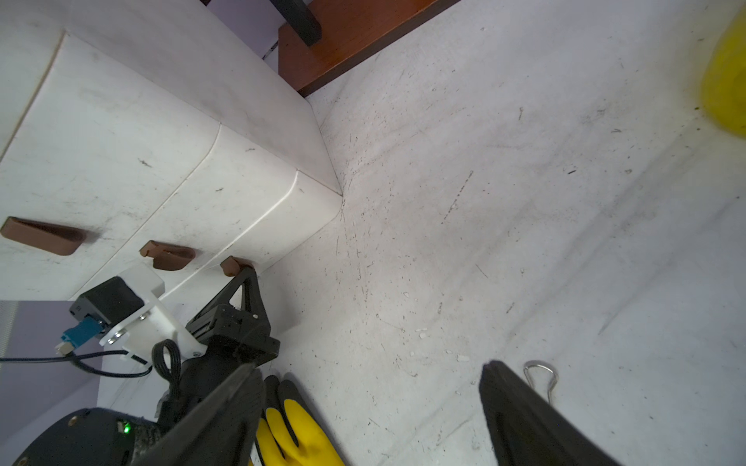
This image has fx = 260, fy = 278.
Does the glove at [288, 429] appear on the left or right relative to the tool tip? left
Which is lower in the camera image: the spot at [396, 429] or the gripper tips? the spot at [396, 429]
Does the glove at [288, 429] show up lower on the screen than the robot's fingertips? yes
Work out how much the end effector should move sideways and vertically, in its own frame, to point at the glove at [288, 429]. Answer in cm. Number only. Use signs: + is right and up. (-8.0, -19.7)
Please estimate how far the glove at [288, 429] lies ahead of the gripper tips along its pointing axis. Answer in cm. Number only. 8.6
